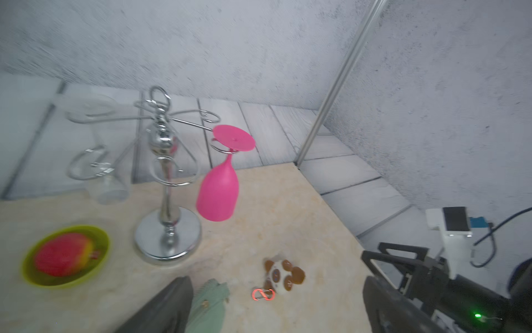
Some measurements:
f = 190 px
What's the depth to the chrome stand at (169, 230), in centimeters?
The camera is 43.8 centimeters from the chrome stand at (169, 230).
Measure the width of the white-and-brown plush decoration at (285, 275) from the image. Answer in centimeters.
Probably around 10.3 centimeters.
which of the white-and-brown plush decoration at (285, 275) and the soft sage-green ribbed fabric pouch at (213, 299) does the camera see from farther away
The more distant is the white-and-brown plush decoration.
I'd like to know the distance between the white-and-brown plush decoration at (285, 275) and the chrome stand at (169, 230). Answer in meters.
0.306 meters
